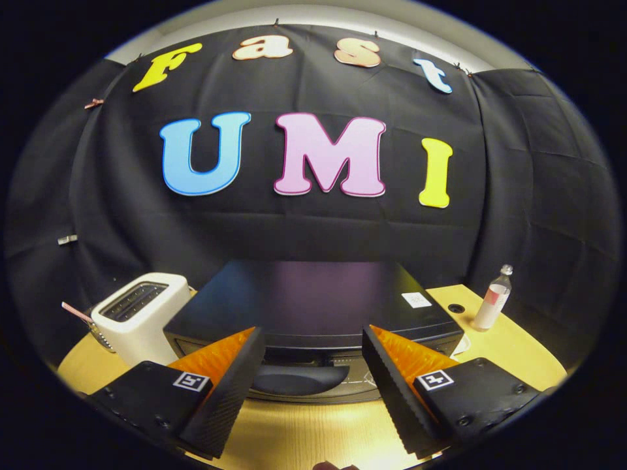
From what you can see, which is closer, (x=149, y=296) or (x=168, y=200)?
(x=149, y=296)

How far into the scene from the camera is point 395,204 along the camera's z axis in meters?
0.69

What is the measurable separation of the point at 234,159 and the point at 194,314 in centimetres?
54.5

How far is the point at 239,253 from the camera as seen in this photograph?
25.45 inches

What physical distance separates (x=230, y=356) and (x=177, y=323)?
127 mm

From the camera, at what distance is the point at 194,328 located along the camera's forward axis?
169mm

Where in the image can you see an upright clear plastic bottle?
(492,299)

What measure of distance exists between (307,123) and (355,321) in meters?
0.64

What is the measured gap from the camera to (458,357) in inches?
11.26

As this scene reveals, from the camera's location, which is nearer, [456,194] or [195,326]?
[195,326]

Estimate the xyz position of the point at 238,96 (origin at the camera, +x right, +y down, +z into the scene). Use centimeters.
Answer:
(-24.7, -53.0, 53.4)

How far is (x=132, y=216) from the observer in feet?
1.78

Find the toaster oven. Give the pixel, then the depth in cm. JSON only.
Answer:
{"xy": [313, 303], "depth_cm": 23.2}

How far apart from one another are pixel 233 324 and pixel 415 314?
0.19 metres

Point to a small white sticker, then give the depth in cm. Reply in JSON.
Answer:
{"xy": [416, 299], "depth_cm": 23.1}

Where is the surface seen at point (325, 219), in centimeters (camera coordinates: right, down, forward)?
(3.8, -5.5, 66.7)

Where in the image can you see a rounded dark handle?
(300,378)

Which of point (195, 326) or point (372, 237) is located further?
point (372, 237)

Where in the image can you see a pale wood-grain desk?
(306, 431)

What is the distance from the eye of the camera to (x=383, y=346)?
0.10 meters

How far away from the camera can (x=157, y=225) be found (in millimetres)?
575

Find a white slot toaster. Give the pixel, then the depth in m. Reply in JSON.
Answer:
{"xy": [140, 316], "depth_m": 0.191}

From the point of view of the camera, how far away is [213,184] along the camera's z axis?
589mm
